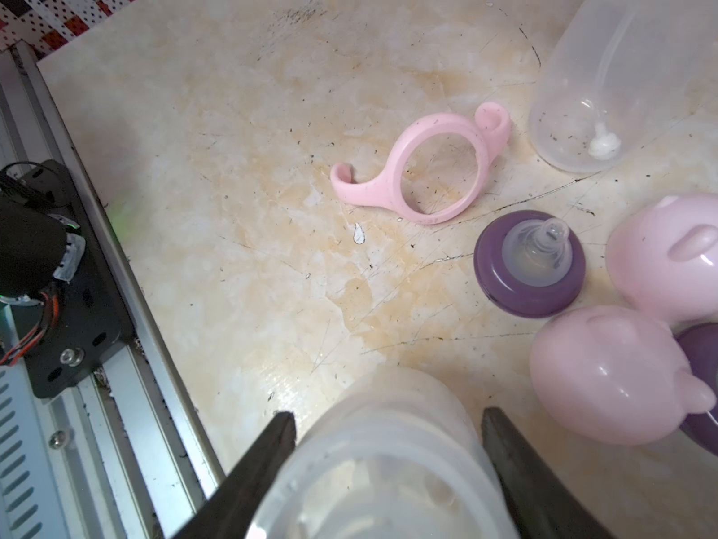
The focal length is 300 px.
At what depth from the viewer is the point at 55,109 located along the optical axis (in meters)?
0.341

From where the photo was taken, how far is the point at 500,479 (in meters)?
0.078

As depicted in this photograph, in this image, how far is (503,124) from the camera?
0.198m

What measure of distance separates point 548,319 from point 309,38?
1.053 feet

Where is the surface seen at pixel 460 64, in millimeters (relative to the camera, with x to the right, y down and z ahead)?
(91, -170, 259)

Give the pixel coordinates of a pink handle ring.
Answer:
(435, 173)

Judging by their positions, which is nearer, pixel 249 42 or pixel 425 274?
pixel 425 274

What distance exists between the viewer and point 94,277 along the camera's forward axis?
248mm

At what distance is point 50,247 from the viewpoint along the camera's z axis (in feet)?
0.781

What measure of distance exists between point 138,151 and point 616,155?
0.404 meters

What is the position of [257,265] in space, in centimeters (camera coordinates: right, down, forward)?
(-7.5, -0.3, 23.7)

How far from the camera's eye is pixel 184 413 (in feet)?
0.698

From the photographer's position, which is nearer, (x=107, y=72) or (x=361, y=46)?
(x=361, y=46)

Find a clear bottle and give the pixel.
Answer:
(386, 471)

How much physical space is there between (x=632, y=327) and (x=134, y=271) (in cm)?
33.0

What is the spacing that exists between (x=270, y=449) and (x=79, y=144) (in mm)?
378

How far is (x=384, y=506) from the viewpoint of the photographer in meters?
0.064

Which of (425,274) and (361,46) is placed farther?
(361,46)

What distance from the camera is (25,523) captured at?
0.208 m
